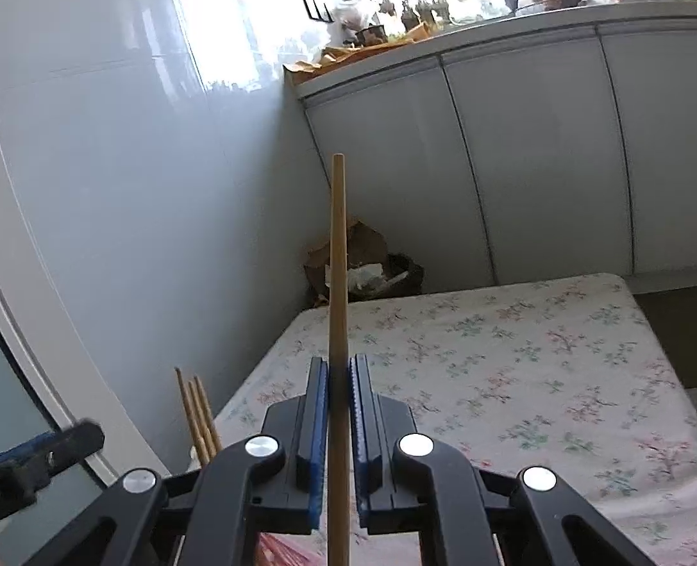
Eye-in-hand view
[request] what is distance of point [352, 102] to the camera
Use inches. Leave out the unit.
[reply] 37.6
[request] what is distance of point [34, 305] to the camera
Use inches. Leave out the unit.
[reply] 12.1
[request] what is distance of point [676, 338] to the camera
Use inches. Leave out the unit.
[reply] 27.8
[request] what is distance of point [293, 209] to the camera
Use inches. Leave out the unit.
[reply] 37.1
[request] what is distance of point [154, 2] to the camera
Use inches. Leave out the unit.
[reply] 22.2
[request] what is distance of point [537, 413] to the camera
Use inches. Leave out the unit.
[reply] 14.4
